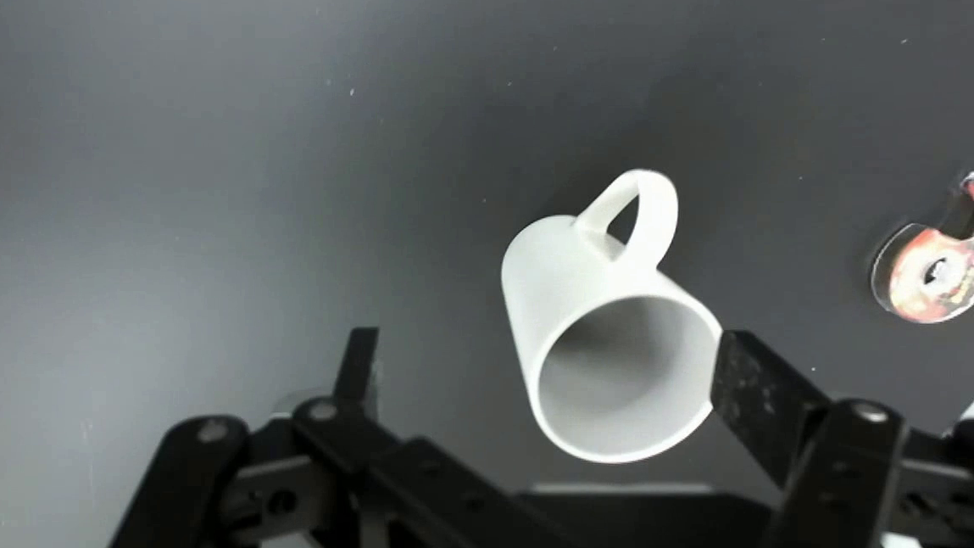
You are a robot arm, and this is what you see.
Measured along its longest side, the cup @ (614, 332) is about 128 mm.
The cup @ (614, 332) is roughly 77 mm across.
